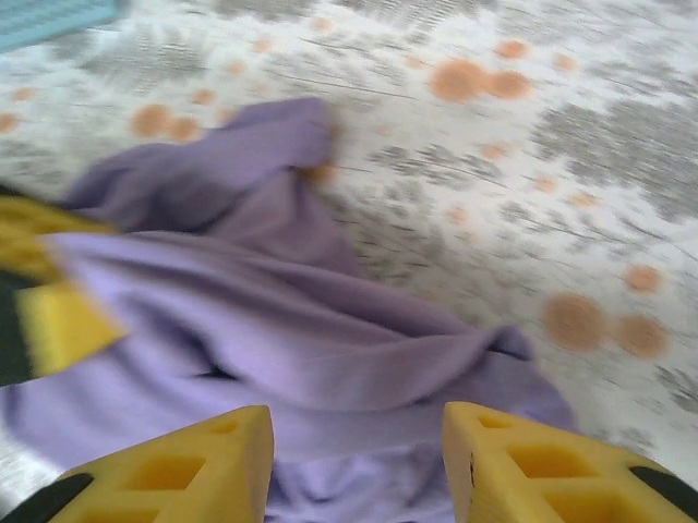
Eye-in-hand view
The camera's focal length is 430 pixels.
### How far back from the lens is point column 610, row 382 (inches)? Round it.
Approx. 10 in

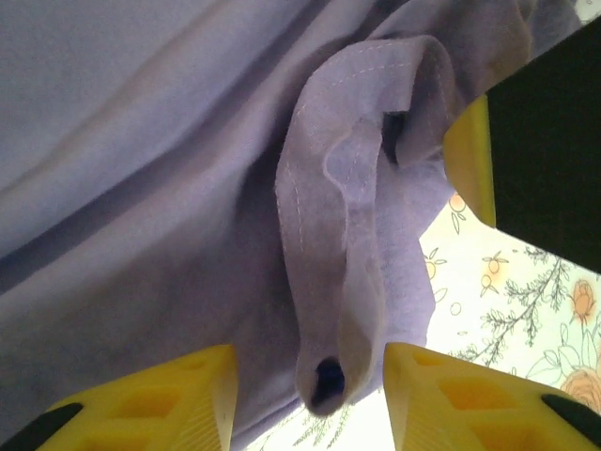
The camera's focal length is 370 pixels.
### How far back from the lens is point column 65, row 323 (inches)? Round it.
Approx. 4 in

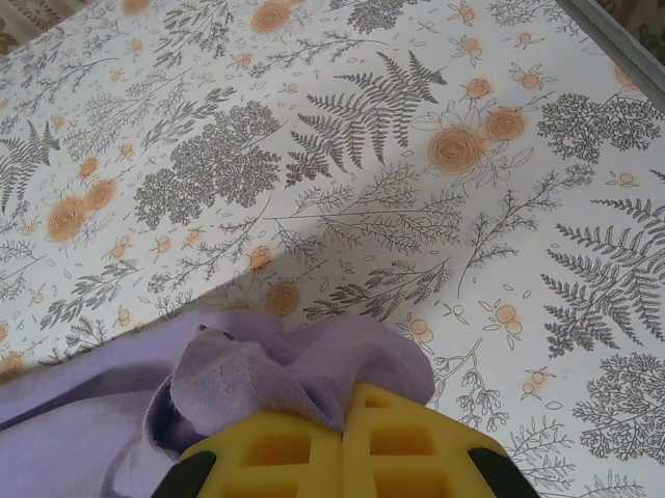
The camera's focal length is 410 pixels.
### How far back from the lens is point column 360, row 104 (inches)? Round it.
Approx. 14 in

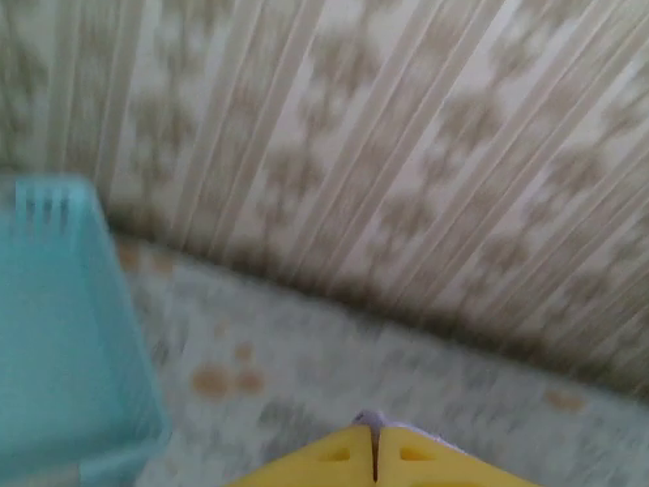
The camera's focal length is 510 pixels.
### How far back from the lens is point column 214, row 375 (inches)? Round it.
Approx. 21 in

